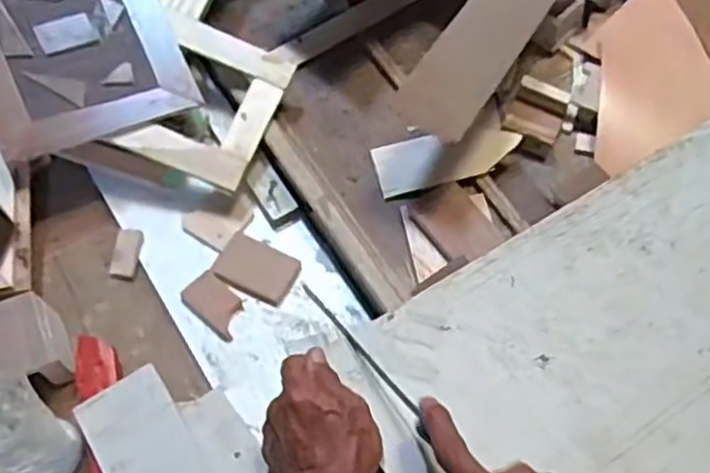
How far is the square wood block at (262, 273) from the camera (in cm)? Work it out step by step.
Edges: (222, 250), (292, 288)
Actual span ≈ 6.8 cm
Span in pixels = √((292 - 222)² + (288 - 250)²) = 80 px
Focal length ≈ 720 px
Distance = focal length · actual span / span in pixels = 720 · 6.8 / 80 = 61.2 cm
